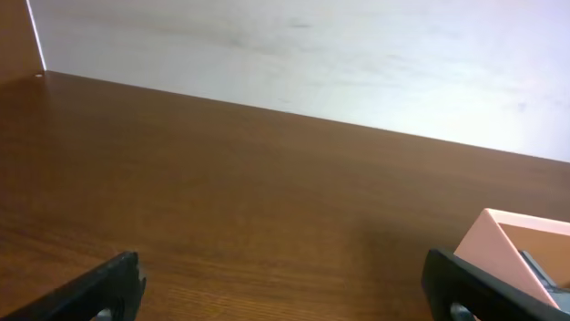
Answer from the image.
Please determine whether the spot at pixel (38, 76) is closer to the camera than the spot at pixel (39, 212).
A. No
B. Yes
A

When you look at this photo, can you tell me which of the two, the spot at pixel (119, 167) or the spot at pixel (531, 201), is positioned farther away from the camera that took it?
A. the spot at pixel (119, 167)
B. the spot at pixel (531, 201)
B

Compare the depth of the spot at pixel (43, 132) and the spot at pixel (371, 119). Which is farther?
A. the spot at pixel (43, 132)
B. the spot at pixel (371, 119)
B

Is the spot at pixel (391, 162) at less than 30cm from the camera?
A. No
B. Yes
A

